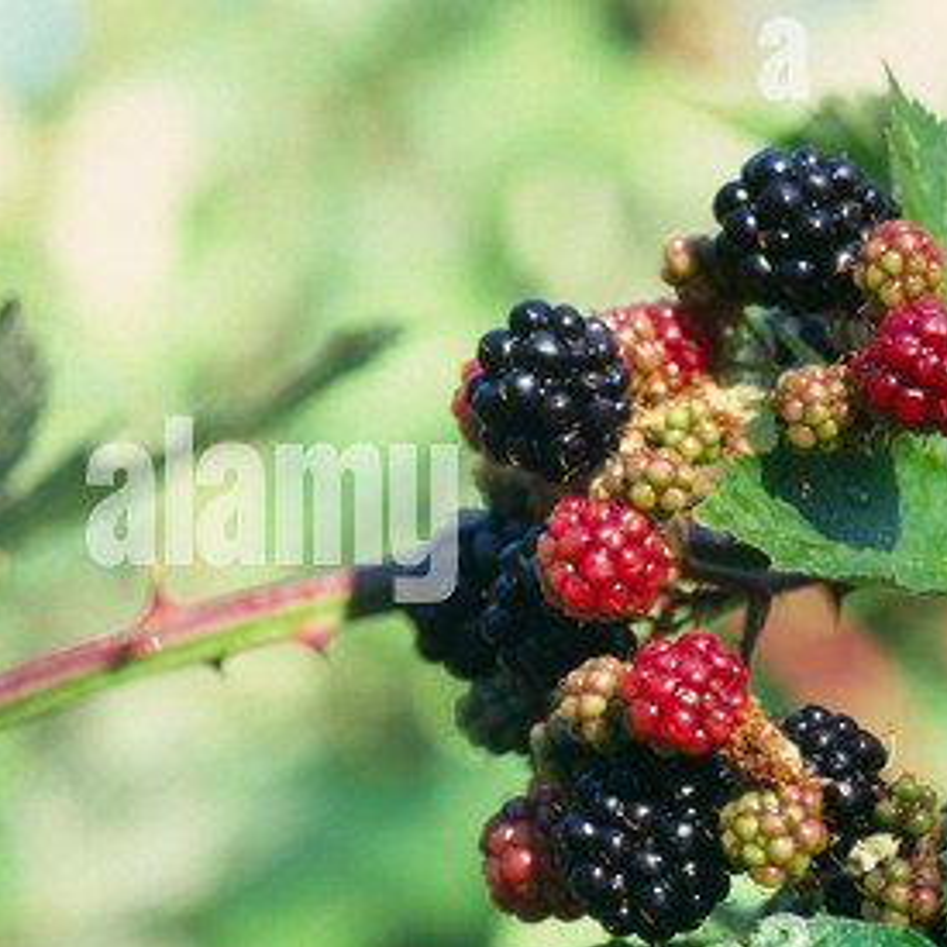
what is distance between the ripe black blackberry at 649,841 and the cluster of blackberries at 628,532
I need it in inches. Answer: I'd say 1.2 inches.
What's the z-distance of the spot at pixel 273,401 from the camera? I need it in inches. Answer: The depth is 14.7 inches.
Which one is more distant from the lens: the cluster of blackberries at 628,532 or the green leaf at 208,428? Answer: That would be the green leaf.
how far away is the ripe black blackberry at 649,841 from the camera in this shot
I need it in inches. Answer: 11.1 inches or so.
I'd like to know the distance between the green leaf at 208,428 and the spot at pixel 897,287. I need it in inches. Answer: Looks like 4.5 inches.
How far back from the lens is the spot at pixel 583,838? I need it in inches. Answer: Looks like 11.3 inches.
is the spot at pixel 177,425 behind the spot at pixel 897,287 depth-wise Answer: Yes
Give an estimate of the distance between the spot at pixel 273,401 and the spot at pixel 177,425. I need it in inches. Answer: The distance is about 0.5 inches.
